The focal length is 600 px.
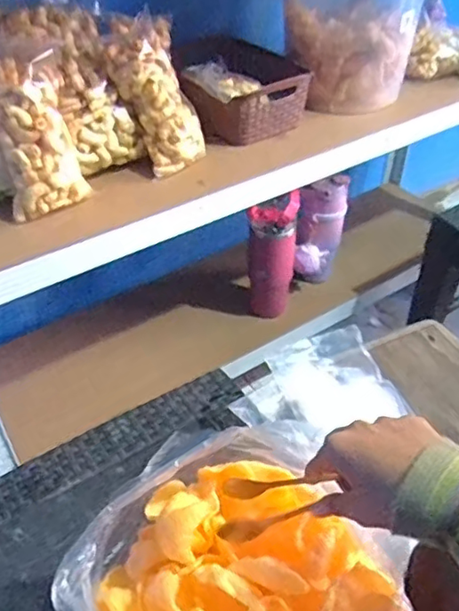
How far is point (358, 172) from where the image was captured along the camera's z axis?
1.596 m

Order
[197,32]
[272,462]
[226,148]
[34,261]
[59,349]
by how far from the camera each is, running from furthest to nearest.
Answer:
[59,349]
[197,32]
[226,148]
[34,261]
[272,462]

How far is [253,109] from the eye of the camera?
37.79 inches

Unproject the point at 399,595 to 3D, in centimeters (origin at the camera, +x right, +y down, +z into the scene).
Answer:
(11.9, 20.2, 42.1)

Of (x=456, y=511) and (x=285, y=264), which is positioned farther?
(x=285, y=264)

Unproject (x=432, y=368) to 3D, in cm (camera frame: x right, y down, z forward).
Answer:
(28.3, 8.8, 83.4)

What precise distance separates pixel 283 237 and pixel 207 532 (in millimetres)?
715

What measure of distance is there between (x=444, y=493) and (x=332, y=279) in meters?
0.974

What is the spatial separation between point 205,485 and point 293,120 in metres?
0.686

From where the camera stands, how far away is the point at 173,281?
1263mm

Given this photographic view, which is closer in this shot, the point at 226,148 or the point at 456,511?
the point at 456,511

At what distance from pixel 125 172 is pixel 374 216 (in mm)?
918

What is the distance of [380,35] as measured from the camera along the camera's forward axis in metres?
0.996

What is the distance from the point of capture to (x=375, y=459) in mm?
376

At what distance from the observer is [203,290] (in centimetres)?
127.7

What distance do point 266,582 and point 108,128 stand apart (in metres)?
0.666

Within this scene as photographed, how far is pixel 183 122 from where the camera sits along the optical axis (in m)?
0.880

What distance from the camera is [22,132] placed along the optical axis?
76.6 centimetres

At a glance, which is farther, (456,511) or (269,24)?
(269,24)

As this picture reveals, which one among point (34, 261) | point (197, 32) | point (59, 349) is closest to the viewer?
point (34, 261)

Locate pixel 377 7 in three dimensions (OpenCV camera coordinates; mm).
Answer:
(273, -550, 1092)

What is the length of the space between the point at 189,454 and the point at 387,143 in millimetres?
842

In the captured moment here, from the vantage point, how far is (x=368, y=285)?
156.8 cm
